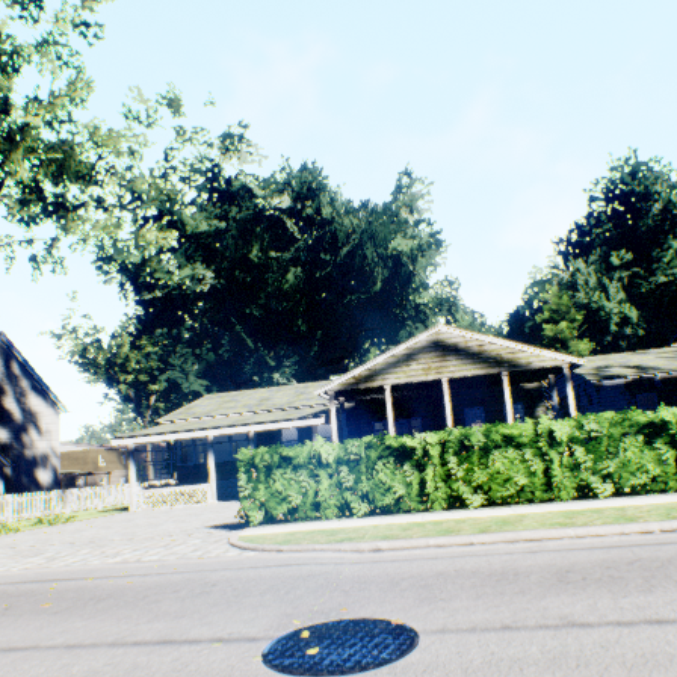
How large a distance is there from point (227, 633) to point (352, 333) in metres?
55.5

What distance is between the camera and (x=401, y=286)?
5502 centimetres

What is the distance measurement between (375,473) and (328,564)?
5182mm

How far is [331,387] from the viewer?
68.8 feet

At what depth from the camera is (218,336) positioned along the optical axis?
57.2m

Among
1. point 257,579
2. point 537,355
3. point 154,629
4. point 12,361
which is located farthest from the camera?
point 12,361

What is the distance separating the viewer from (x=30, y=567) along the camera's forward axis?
8227mm

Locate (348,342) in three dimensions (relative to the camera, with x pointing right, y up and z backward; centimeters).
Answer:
(126, -68, -5509)

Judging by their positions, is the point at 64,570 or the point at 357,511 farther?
the point at 357,511

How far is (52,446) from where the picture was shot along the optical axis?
112 ft

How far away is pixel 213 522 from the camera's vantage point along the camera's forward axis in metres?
13.4

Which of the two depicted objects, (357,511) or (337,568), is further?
(357,511)

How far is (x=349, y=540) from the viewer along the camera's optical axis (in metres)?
7.30

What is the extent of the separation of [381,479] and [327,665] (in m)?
7.32

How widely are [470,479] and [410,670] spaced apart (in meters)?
7.73

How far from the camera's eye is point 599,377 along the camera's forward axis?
25350mm

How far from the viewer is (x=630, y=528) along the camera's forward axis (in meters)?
6.20

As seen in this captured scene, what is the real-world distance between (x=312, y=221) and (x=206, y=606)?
51.4m

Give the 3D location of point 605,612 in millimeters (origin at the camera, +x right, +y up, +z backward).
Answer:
(2030, -2084, -3353)

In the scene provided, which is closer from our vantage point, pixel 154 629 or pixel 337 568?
pixel 154 629

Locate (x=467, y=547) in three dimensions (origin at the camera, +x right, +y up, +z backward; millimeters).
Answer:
(1814, -2934, -6377)

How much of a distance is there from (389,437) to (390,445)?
0.18 meters

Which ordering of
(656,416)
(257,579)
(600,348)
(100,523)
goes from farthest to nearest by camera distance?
(600,348) > (100,523) > (656,416) > (257,579)
